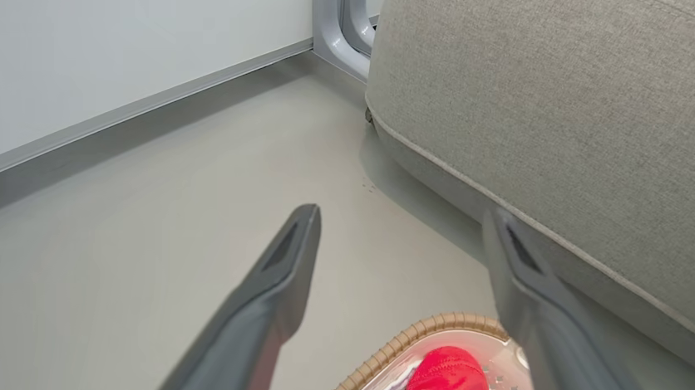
nearer of the spot at (191, 188) and the spot at (662, 260): spot at (662, 260)
camera-to-spot at (50, 90) distance (centimetres): 43
the spot at (35, 242) camera range (centimetres): 43
real distance the spot at (662, 260) to the spot at (35, 242) (centimetres): 58
which farther the spot at (425, 216) or the spot at (652, 242): spot at (425, 216)
the spot at (675, 264) range from camera (centimetres): 29
the spot at (50, 90) / the spot at (191, 188) distance (centimetres): 17
